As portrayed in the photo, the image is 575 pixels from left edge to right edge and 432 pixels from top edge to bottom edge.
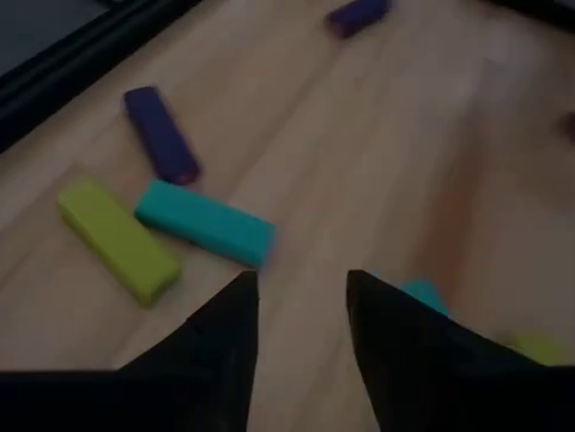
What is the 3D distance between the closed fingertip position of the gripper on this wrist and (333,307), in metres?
0.108

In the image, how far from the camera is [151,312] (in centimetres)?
19.3

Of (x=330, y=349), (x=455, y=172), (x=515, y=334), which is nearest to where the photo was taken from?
(x=330, y=349)

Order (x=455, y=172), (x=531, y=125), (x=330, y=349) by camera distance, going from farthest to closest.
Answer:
(x=531, y=125) → (x=455, y=172) → (x=330, y=349)

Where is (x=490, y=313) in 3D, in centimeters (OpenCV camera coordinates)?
(11.7, 5.6, 22.7)

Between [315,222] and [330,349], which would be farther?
[315,222]

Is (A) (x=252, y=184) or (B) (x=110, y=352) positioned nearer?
(B) (x=110, y=352)

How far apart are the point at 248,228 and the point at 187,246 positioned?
36 mm

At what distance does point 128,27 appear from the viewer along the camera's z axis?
289 millimetres

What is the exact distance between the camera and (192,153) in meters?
0.239

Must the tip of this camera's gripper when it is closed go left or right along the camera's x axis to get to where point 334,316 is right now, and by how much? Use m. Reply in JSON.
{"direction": "right", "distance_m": 0.021}

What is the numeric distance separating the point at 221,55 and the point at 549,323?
11.52 inches

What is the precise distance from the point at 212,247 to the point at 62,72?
0.532 ft

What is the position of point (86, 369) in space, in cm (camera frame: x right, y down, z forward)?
(-9.3, 7.1, 17.3)

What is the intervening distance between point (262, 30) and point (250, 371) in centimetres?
32.0

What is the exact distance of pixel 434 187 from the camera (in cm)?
27.3

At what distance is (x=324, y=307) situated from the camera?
0.691ft

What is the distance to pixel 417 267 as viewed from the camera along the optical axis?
236 millimetres

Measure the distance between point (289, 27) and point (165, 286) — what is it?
0.866ft

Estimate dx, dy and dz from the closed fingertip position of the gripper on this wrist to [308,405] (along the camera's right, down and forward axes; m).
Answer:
(0.005, 0.069, 0.073)

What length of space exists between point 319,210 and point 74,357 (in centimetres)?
15.5

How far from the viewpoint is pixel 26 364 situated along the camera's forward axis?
0.169 metres

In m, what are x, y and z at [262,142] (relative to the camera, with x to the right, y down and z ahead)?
(-0.017, -0.051, 0.268)

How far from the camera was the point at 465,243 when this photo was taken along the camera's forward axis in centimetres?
25.2

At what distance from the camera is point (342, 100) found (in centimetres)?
30.6

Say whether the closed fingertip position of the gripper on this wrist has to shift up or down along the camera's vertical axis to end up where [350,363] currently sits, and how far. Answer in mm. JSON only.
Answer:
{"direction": "down", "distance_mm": 54}

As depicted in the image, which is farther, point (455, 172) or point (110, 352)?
point (455, 172)
